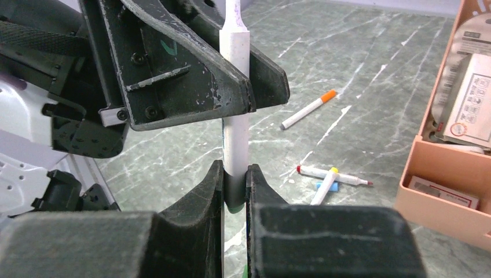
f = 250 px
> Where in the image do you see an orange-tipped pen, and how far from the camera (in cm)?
column 307, row 110, 47 cm
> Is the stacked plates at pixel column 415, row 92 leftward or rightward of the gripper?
No stacked plates in this image
